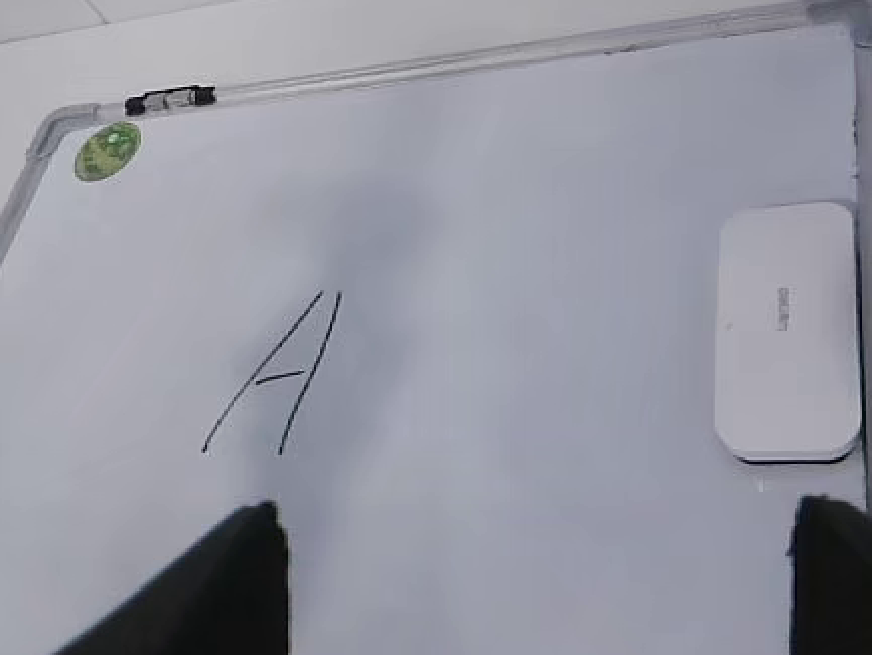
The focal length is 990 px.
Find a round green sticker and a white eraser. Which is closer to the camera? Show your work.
Round green sticker: pixel (107, 152), depth ≈ 72.2 cm
White eraser: pixel (788, 369), depth ≈ 45.4 cm
Comparison: 45.4 < 72.2
Closer: white eraser
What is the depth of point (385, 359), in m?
0.552
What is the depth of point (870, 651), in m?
0.096
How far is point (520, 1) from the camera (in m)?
0.662
